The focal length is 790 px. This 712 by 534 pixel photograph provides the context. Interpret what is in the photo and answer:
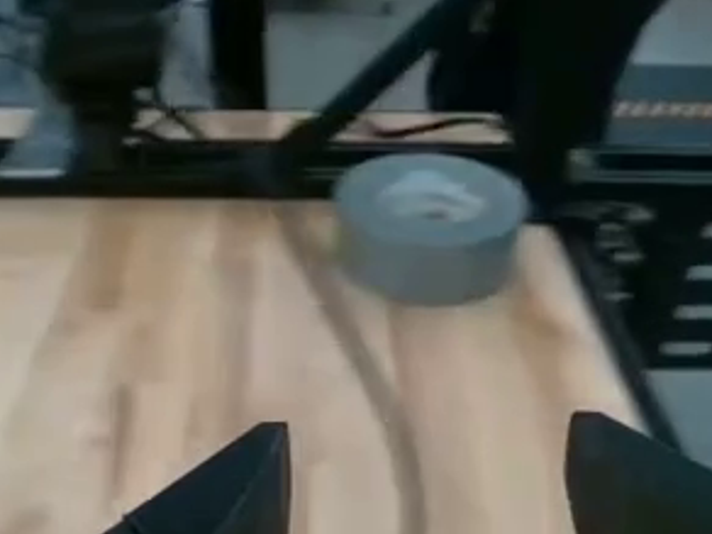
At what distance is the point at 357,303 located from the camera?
548mm

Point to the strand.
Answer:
(405, 496)

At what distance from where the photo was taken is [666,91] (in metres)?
2.828

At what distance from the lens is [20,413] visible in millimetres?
446

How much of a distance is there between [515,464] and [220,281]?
0.816 ft

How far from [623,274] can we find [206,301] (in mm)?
395

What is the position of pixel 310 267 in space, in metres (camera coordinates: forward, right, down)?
(0.584, -0.033, 0.001)

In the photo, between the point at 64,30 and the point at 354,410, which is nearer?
the point at 354,410

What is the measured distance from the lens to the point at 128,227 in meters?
0.619

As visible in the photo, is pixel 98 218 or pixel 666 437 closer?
pixel 666 437

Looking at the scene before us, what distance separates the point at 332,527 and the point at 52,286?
282 millimetres

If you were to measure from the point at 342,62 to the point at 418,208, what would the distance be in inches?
99.78

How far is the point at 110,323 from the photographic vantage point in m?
0.519

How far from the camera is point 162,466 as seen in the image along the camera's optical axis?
0.417m

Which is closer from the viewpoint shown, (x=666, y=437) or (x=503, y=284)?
(x=666, y=437)

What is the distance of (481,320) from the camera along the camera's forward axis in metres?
0.538

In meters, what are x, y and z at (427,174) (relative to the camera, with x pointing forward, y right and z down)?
(0.609, 0.055, -0.070)

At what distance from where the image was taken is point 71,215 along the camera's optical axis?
630 millimetres
